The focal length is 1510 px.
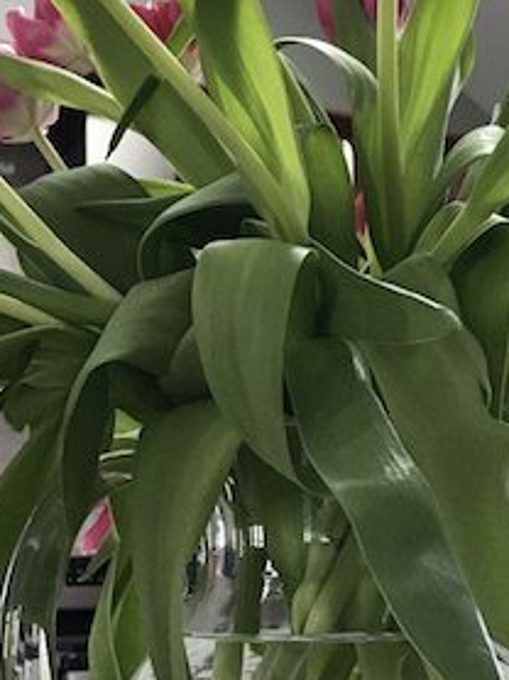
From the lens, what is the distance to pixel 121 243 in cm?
60

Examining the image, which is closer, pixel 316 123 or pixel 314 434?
pixel 314 434

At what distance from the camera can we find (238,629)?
549 millimetres

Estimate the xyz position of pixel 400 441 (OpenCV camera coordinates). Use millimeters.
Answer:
(46, 32, 479)

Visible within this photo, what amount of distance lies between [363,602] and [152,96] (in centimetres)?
21

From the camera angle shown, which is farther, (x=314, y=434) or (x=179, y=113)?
(x=179, y=113)

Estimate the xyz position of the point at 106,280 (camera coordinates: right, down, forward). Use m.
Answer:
(-0.06, -0.02, 0.59)

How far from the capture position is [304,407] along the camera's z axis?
49 centimetres

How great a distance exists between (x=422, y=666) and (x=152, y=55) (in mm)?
233

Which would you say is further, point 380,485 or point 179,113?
point 179,113

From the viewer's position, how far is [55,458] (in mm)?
552

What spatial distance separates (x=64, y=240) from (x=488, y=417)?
0.66ft

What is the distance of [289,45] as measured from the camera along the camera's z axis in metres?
0.61

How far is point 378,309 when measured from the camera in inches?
18.6

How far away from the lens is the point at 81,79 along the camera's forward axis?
0.67 metres

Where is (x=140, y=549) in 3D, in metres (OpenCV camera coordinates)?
(-0.04, 0.07, 0.48)

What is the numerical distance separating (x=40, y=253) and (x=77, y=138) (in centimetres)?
346

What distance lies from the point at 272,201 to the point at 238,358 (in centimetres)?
9

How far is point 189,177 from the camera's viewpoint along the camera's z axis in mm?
604

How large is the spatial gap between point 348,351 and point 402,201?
101mm

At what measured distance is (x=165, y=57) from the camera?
1.73ft
